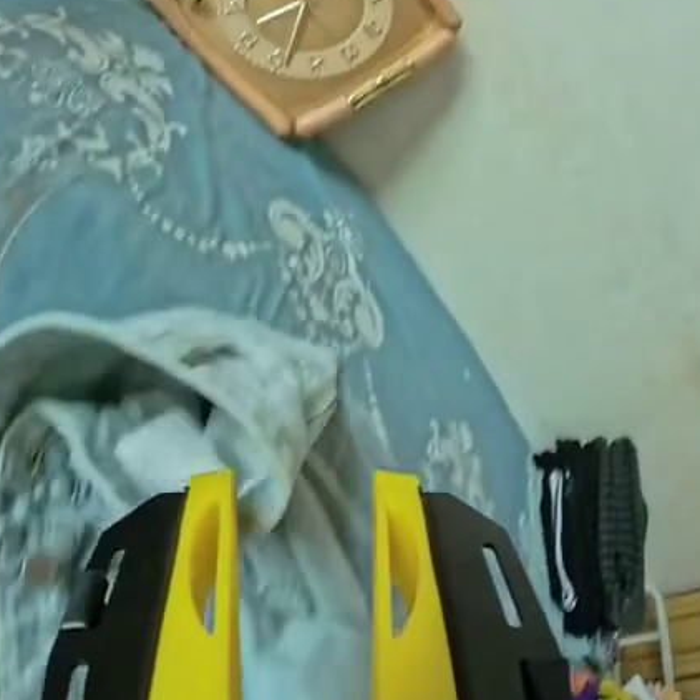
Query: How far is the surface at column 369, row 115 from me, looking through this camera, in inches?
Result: 30.8
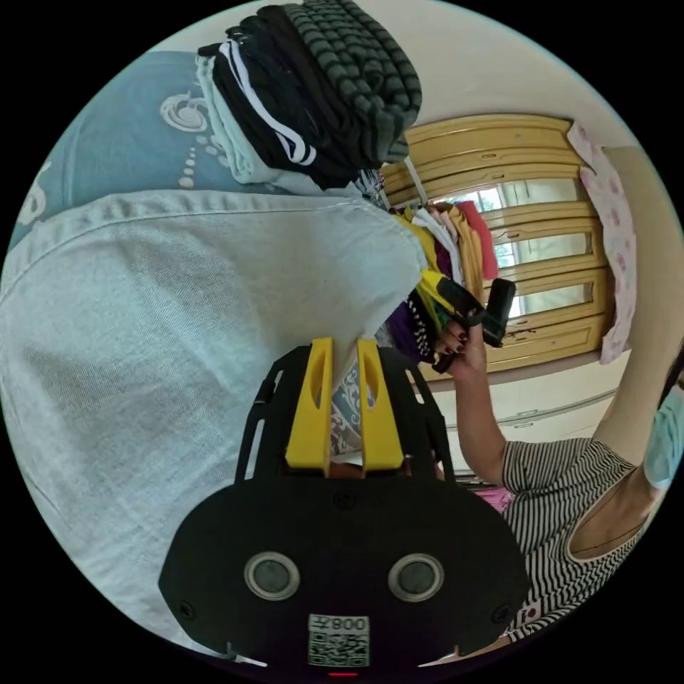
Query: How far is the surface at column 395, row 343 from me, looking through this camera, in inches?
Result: 21.1
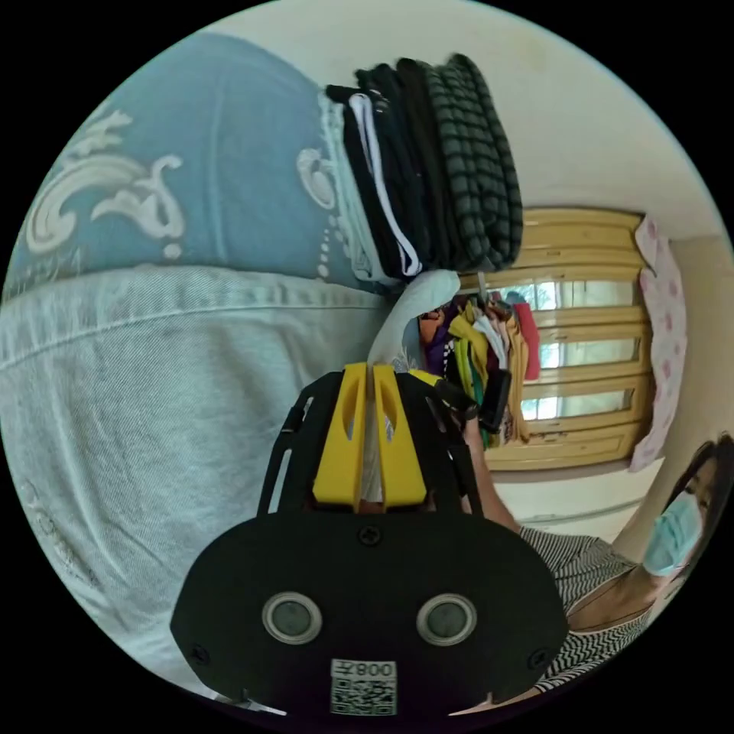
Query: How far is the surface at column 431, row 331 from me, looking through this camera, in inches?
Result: 17.4
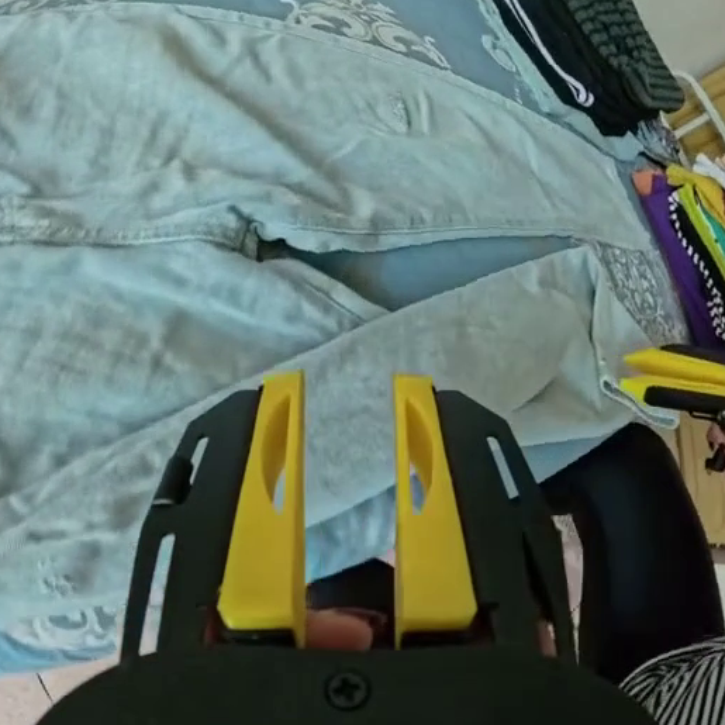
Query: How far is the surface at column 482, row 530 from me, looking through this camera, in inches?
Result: 2.9
